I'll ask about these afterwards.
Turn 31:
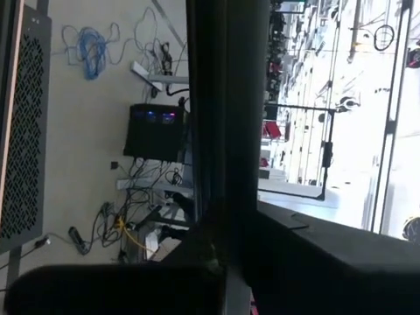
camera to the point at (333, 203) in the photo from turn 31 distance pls The depth is 3.47 m.
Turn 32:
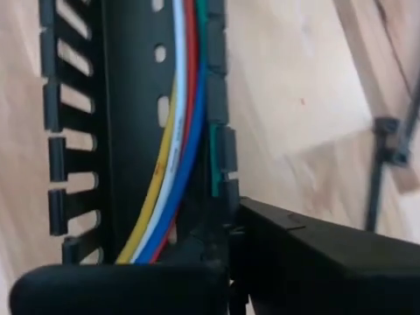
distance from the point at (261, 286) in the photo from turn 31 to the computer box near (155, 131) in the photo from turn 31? My estimate is 2.39 m.
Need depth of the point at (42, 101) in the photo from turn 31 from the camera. The point at (42, 101) in the photo from turn 31 sits about 0.75 m away.
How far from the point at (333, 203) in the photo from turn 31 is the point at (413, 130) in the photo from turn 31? It comes to 1.22 m.
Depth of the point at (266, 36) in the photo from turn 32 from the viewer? Approximately 0.12 m.
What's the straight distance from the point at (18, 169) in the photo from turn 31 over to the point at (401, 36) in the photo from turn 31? I'd say 4.05 m.
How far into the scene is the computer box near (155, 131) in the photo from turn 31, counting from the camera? Close to 2.40 m.
